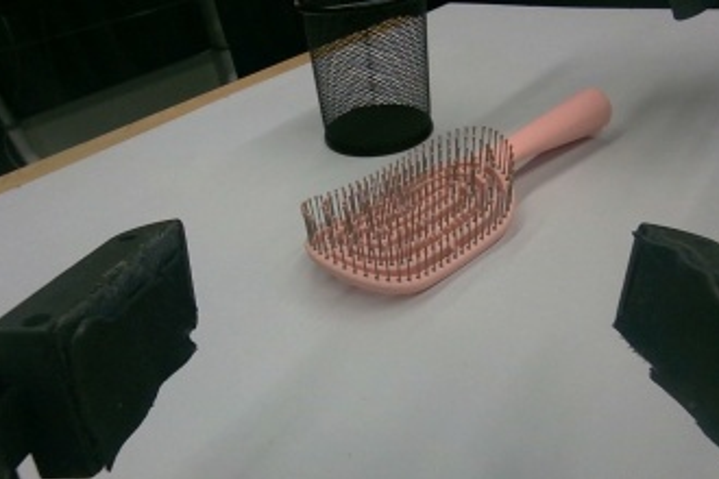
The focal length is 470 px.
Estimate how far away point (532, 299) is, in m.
0.207
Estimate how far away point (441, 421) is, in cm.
16.5
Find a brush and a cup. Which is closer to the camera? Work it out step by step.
Brush: at (425, 207), depth ≈ 24.7 cm
Cup: at (371, 75), depth ≈ 30.0 cm
Comparison: 24.7 < 30.0
Answer: brush
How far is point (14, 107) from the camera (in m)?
1.368
